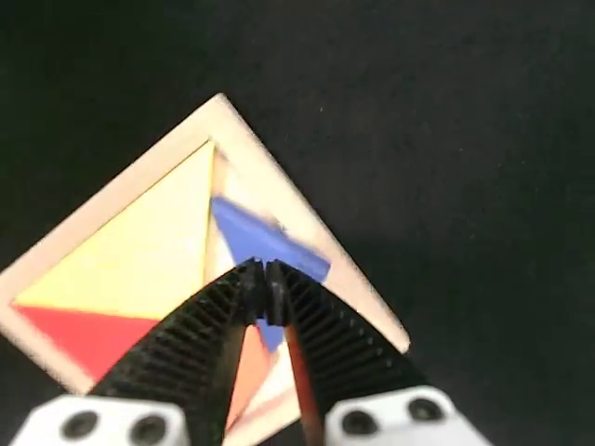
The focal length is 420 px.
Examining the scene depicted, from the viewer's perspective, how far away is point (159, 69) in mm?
141

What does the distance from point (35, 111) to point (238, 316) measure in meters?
0.100

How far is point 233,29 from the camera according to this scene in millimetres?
139

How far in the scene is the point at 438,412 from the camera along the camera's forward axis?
7.5cm

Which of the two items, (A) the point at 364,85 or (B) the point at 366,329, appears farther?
(A) the point at 364,85

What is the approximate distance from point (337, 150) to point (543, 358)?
0.435 feet

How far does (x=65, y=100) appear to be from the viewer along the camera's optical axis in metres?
0.142

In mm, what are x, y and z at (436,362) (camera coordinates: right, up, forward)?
(63, -64, 184)

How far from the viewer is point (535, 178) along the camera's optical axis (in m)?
0.160

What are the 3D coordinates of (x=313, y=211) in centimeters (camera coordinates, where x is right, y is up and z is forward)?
(0.8, 0.2, 15.9)

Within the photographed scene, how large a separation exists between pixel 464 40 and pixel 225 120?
8.5cm

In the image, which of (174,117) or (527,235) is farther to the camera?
(527,235)

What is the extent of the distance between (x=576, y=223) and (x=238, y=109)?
0.453ft

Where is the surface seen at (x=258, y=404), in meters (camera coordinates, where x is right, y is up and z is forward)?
(-0.014, -0.082, 0.184)

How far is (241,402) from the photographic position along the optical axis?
180mm

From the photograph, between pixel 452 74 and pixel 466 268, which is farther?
pixel 466 268

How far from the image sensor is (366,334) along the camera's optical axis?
9.6 cm

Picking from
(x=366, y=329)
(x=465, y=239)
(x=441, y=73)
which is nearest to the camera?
(x=366, y=329)

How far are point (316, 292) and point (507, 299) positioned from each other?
10.6 centimetres

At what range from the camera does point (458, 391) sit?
0.623 ft

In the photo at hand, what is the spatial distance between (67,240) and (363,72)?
0.121 m

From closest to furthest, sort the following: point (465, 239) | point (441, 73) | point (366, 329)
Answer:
1. point (366, 329)
2. point (441, 73)
3. point (465, 239)

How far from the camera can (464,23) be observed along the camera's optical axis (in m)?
0.141
